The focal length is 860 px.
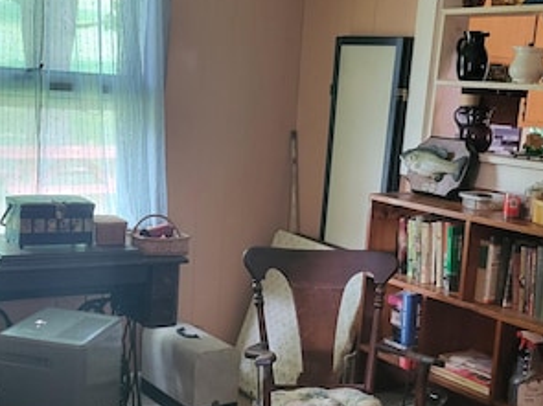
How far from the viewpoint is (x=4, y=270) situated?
3.12m

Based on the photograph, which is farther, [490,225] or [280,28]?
[280,28]

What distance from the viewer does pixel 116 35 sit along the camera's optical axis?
3.75 m

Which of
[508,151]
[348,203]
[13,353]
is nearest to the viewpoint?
[13,353]

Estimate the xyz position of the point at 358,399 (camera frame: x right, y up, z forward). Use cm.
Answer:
(30, -68, 293)

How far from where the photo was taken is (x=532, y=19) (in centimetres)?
491

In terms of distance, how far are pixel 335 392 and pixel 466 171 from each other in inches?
40.7

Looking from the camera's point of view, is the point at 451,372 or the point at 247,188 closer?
the point at 451,372

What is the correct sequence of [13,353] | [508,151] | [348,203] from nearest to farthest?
[13,353] → [508,151] → [348,203]

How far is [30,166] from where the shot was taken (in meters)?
3.62

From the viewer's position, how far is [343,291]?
3277mm

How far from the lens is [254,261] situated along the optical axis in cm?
316

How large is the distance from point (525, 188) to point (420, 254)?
0.46 metres

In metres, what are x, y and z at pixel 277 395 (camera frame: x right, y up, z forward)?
(0.02, -0.67, 2.93)

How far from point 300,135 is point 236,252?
68cm

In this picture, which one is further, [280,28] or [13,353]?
[280,28]

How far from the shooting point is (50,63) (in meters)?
3.60

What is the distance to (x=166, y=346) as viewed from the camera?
3.77 metres

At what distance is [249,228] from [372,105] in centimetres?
92

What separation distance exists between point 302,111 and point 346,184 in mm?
548

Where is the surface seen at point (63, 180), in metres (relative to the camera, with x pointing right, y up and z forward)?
(-0.90, 0.09, 3.73)

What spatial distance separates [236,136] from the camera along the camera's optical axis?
4248mm

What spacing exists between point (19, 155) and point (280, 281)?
130cm
